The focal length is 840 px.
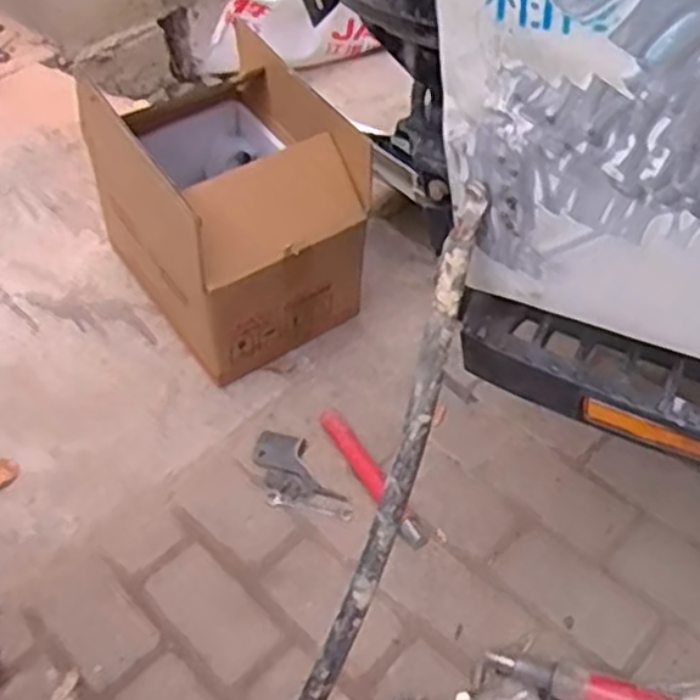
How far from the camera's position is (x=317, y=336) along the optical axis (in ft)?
4.29

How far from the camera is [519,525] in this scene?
3.449 ft

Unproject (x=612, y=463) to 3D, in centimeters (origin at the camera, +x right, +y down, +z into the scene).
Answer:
(34.5, 14.8, 108.6)

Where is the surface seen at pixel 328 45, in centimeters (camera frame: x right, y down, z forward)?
(-5.1, -71.1, 192.2)

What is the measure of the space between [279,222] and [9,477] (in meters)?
0.51

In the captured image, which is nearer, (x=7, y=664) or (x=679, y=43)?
(x=679, y=43)

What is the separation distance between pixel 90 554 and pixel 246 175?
0.52m

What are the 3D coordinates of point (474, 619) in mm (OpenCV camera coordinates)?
(143, 306, 973)

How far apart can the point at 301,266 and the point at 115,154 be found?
0.972ft

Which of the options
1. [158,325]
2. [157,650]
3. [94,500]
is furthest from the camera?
[158,325]

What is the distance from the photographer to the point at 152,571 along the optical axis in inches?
42.89

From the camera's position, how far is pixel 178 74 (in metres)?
1.93

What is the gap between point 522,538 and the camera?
103.7 cm

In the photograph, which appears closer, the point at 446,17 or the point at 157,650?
the point at 446,17

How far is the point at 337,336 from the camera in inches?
51.86

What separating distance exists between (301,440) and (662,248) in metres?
0.75

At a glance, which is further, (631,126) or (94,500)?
(94,500)

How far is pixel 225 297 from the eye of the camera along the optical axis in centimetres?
110.1

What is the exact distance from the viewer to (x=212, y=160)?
134.6 cm

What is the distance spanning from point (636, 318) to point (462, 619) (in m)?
0.52

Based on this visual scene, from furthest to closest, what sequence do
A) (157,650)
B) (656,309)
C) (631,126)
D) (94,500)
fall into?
(94,500) > (157,650) > (656,309) > (631,126)

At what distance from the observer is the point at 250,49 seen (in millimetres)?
1202

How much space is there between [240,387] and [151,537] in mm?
246
